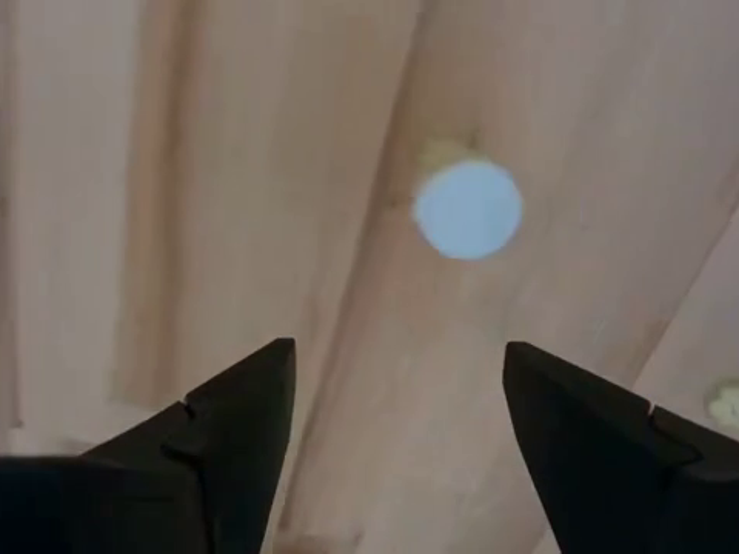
Operator: What's the distance from my viewpoint to point [575, 111]? Answer in centimetres.
Robot: 18.7 cm
Operator: How far off is point [575, 111] from point [588, 199]? Answer in centimetres.
Robot: 3.6 cm
Operator: please estimate depth for point [42, 359]
Answer in centimetres.
Robot: 22.3 cm
Operator: Is point [718, 414] or point [588, 199] the nearer one?
Robot: Point [588, 199]
